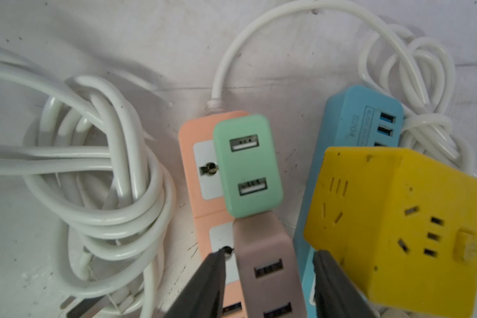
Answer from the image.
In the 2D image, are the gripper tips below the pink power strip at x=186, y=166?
yes
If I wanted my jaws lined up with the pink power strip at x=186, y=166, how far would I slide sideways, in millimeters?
left 51 millimeters
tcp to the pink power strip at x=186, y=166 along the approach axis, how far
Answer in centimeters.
4.9 centimeters
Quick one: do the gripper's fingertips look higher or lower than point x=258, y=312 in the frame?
higher
